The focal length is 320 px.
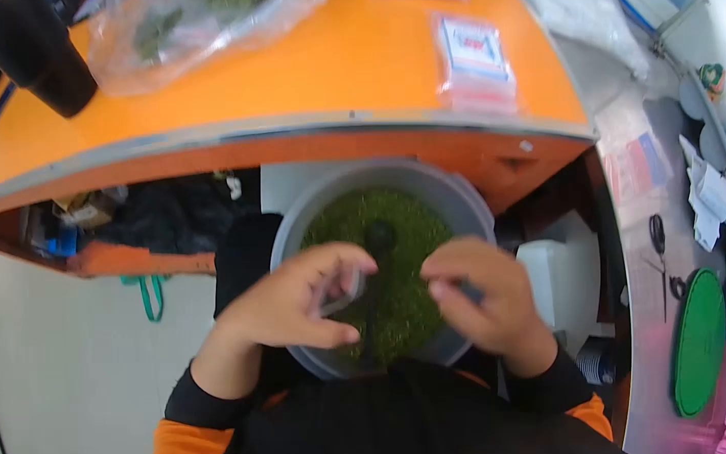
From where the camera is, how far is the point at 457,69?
0.27m

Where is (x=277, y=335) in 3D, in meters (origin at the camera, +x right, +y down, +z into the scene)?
(-0.064, 0.082, 0.220)

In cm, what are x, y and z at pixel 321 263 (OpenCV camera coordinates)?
(-3.3, 2.9, 24.4)

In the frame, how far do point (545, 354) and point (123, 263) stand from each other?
1.24m

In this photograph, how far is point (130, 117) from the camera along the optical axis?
25.3 cm

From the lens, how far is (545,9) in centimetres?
35.7

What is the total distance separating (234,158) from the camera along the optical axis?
11.58 inches

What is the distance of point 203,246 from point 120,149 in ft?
2.44

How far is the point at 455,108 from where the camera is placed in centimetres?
26.9

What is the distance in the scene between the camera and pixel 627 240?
287 millimetres

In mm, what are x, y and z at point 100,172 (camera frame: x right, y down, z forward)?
(-298, -65, 261)

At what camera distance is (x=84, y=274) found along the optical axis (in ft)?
2.98

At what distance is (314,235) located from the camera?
427mm

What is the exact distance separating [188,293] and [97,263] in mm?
422

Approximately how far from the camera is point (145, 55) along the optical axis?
252mm
